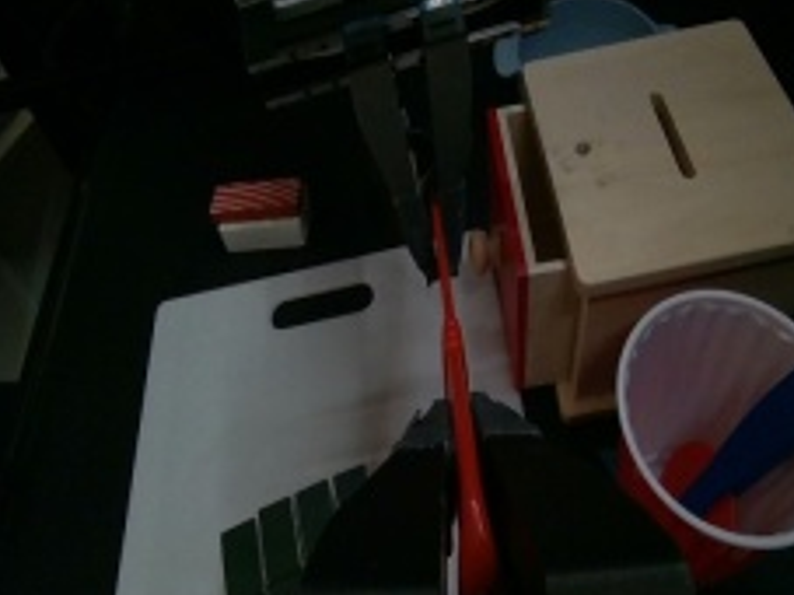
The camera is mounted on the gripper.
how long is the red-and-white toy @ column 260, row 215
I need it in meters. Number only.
0.075
